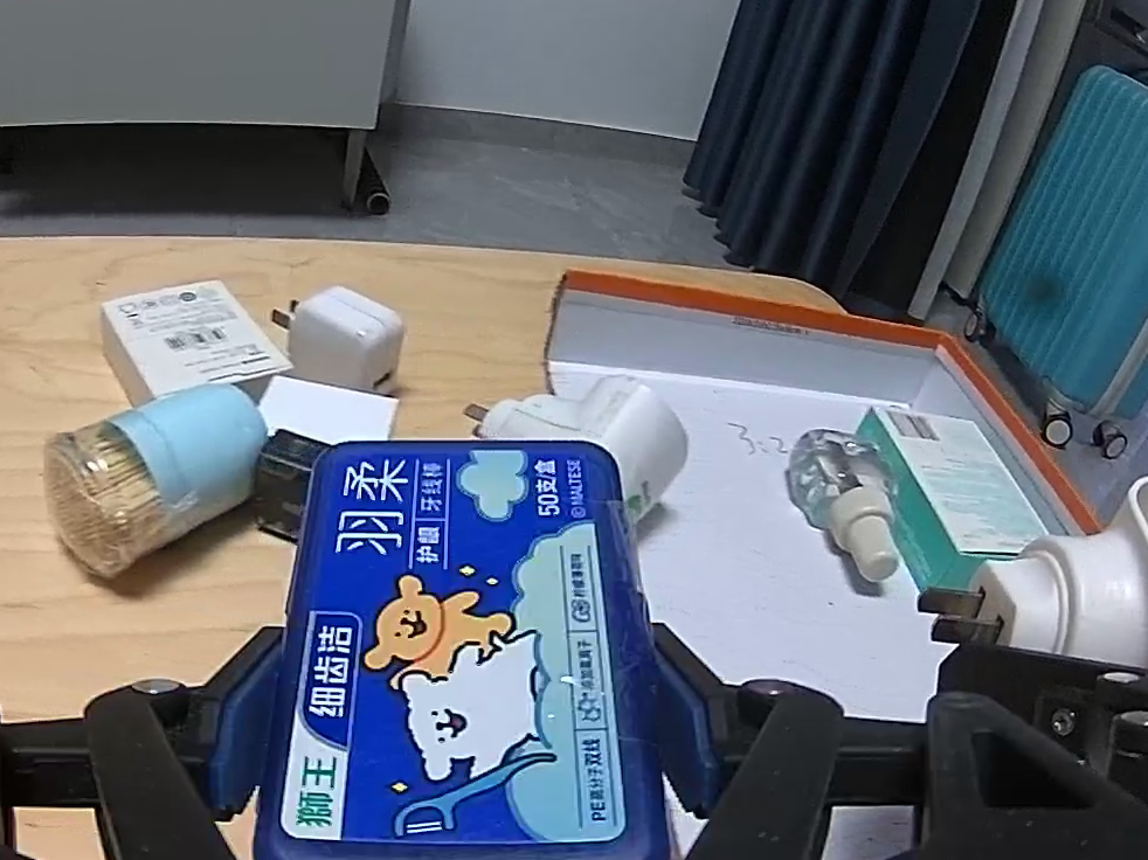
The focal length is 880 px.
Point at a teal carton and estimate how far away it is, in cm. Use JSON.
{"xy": [959, 505], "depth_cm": 33.6}
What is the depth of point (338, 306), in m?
0.349
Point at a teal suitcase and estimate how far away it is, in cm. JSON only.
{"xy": [1127, 215], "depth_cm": 108.1}
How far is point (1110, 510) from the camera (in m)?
1.178
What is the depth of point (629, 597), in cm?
13.8
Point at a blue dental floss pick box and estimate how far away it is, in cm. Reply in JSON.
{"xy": [465, 732], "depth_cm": 12.1}
